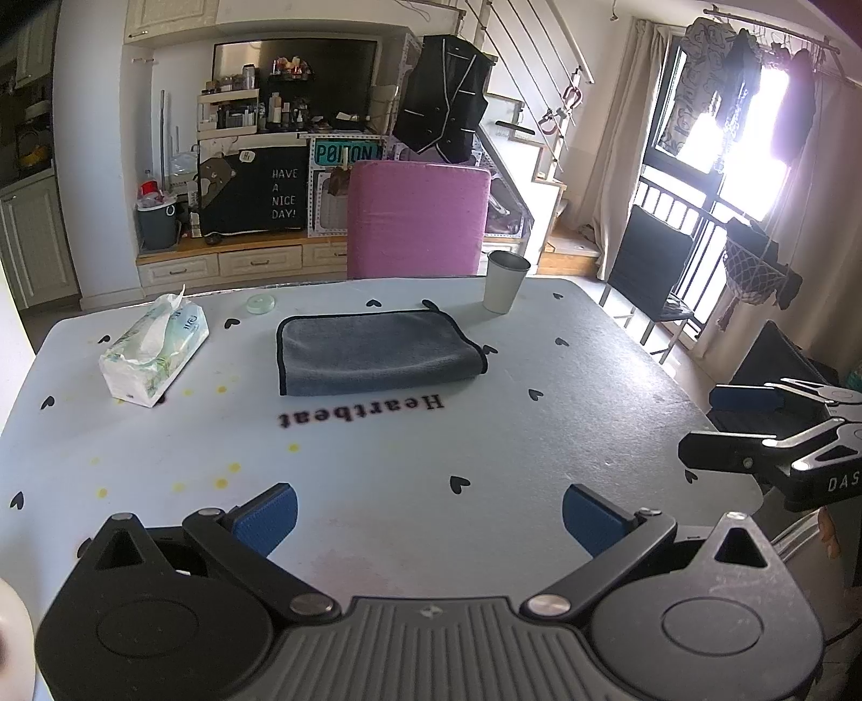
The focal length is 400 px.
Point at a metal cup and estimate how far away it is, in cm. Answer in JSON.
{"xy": [504, 281], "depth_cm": 71.2}
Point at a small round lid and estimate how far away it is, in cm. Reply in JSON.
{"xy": [260, 304], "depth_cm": 66.4}
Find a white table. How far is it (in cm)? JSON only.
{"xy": [376, 459], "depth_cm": 47.1}
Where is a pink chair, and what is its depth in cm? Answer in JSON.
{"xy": [417, 215], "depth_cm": 193.4}
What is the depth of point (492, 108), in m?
1.804
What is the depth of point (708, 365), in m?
2.234
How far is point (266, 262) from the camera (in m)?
2.058
